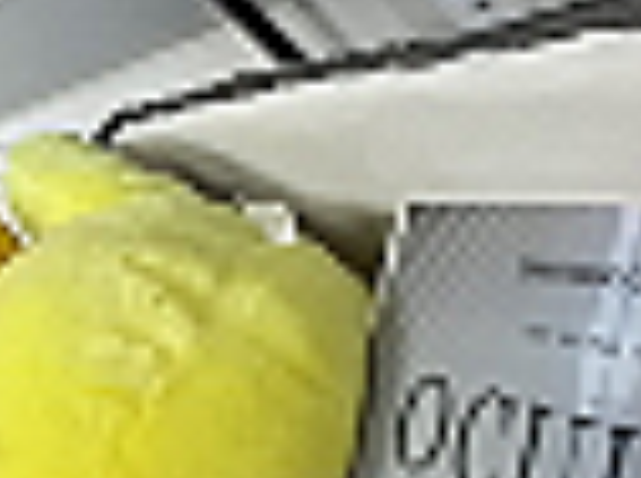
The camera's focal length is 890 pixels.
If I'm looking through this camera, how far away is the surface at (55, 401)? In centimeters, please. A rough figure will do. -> About 25 centimeters from the camera.
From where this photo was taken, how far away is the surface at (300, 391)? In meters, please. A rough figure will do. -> About 0.27 meters from the camera.
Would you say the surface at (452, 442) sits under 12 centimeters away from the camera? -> No.
